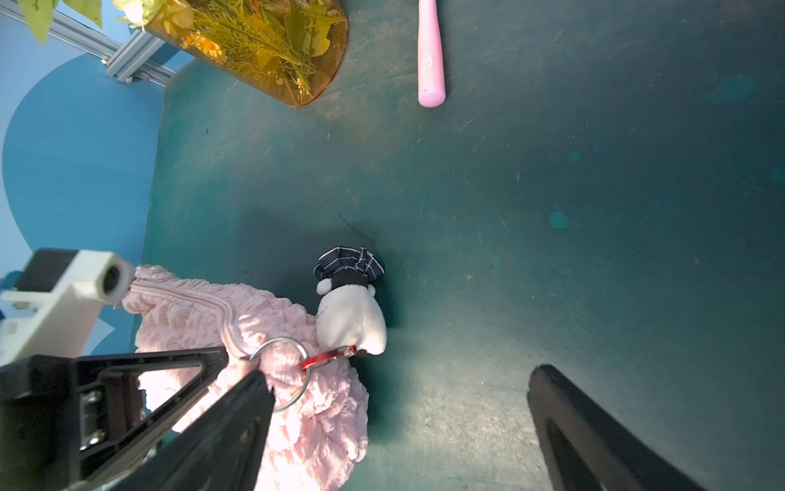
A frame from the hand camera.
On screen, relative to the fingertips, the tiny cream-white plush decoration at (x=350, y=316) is higher.
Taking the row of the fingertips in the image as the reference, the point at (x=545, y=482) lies below it.
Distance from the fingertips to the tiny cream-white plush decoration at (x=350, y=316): 0.133 meters.
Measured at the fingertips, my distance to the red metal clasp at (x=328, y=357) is 0.132 meters.
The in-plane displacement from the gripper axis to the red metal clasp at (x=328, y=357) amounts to 0.051 meters to the left and 0.087 meters down.
